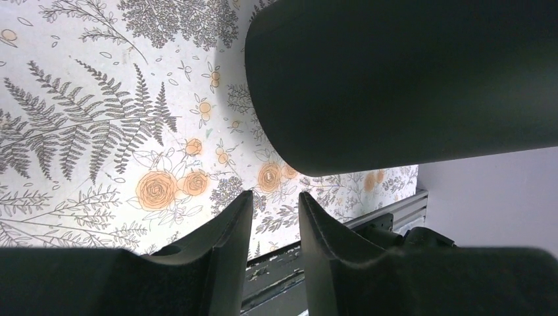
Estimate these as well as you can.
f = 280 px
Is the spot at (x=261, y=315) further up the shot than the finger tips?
Nope.
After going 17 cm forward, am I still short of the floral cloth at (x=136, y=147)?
Nope.
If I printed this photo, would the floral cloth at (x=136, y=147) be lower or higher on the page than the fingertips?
Higher.
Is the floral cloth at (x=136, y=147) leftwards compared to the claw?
Yep.
